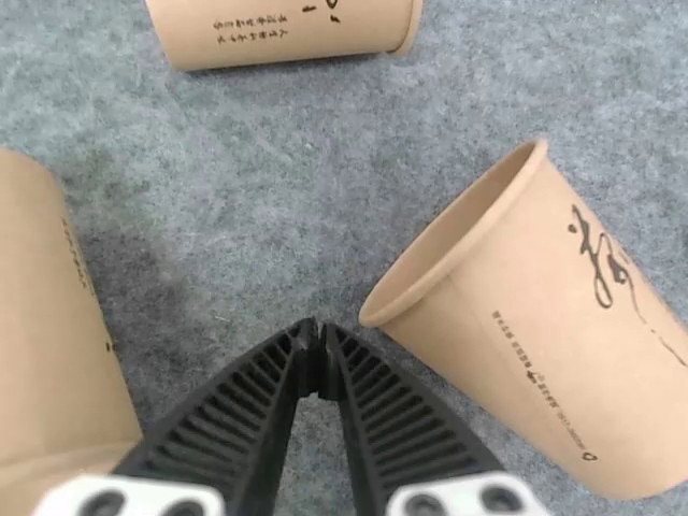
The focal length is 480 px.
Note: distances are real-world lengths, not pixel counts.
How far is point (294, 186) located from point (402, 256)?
4.8 cm

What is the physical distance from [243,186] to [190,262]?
0.034m

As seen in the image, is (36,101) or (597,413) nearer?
(597,413)

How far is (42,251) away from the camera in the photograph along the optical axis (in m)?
0.115

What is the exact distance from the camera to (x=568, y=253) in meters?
0.117

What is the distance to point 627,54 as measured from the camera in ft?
0.771

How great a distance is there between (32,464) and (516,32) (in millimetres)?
241

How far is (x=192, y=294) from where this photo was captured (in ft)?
0.534

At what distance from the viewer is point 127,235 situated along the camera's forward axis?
166 millimetres

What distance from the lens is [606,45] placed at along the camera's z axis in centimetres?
23.5

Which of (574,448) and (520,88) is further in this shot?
(520,88)

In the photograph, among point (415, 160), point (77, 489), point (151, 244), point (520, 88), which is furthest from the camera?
point (520, 88)

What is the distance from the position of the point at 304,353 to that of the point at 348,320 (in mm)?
47

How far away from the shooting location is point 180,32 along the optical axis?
0.507ft

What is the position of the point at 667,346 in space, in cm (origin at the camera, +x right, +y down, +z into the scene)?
(7.8, 2.2, 12.2)

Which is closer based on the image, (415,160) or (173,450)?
(173,450)

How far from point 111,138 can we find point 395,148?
4.17 inches

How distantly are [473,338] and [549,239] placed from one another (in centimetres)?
3.0

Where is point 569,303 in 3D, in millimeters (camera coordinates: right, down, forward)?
(51, 11, 116)

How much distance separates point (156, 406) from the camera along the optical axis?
0.492ft

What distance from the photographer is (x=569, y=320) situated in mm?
116

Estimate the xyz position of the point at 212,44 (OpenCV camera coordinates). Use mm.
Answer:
(-47, -71, 161)

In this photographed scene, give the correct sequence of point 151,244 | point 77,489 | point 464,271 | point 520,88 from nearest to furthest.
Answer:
point 77,489 → point 464,271 → point 151,244 → point 520,88
